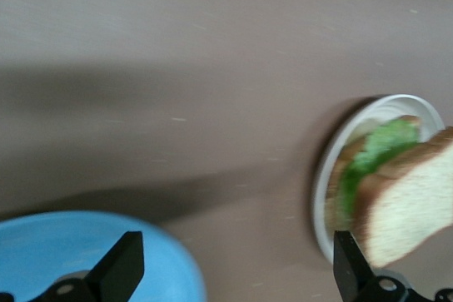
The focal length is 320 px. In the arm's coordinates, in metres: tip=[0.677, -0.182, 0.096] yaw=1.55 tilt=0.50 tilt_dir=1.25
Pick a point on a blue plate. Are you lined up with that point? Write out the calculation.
Blue plate: at (36, 249)
Spot straight below the gripper: (186, 170)
Gap right in the picture ~ -0.102 m
Gap up in the picture ~ -0.026 m
Picture right, in the arm's axes = (cos(yaw), sin(yaw)) = (cos(1.55), sin(1.55)) = (0.021, 1.000)
Picture up, in the arm's axes = (-sin(yaw), cos(yaw)) = (-1.000, 0.021)
Move = gap right * picture right + gap up * picture up = -0.102 * (0.021, 1.000) + (-0.026) * (-1.000, 0.021) = (0.024, -0.103) m
New position = tip + move = (0.677, -0.182) + (0.024, -0.103) = (0.701, -0.285) m
Length of the move = sqrt(0.024**2 + (-0.103)**2) = 0.106 m
Lined up (within 0.02 m)? 0.106 >= 0.02, so no
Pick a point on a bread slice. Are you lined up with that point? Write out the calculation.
Bread slice: at (405, 201)
Spot straight below the gripper: (186, 170)
Gap right in the picture ~ 0.176 m
Gap up in the picture ~ -0.044 m
Picture right, in the arm's axes = (cos(yaw), sin(yaw)) = (cos(1.55), sin(1.55)) = (0.021, 1.000)
Picture up, in the arm's axes = (-sin(yaw), cos(yaw)) = (-1.000, 0.021)
Move = gap right * picture right + gap up * picture up = 0.176 * (0.021, 1.000) + (-0.044) * (-1.000, 0.021) = (0.048, 0.175) m
New position = tip + move = (0.677, -0.182) + (0.048, 0.175) = (0.725, -0.007) m
Length of the move = sqrt(0.048**2 + 0.175**2) = 0.181 m
Lined up (within 0.02 m)? 0.181 >= 0.02, so no
